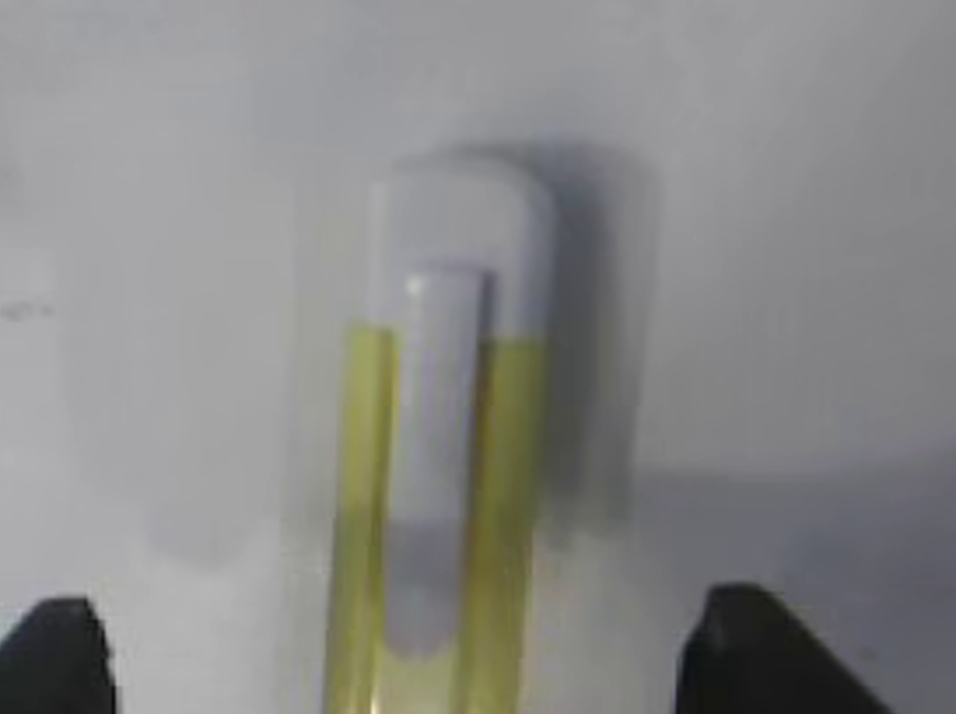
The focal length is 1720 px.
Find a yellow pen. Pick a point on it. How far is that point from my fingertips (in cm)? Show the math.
Where the fingertips would meet: at (381, 642), depth ≈ 12.1 cm
Yellow pen: at (449, 334), depth ≈ 12.9 cm
Forward = object depth - fingertip depth = 12.9 - 12.1 = 0.8 cm
Right of the fingertips ≈ 0.5 cm
Down from the fingertips ≈ -2.1 cm
Total distance = √(forward² + right² + down²) = √(0.8² + 0.5² + (-2.1)²) = 2.3 cm
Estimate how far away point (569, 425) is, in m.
0.137
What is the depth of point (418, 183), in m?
0.131
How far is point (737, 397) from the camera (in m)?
0.134
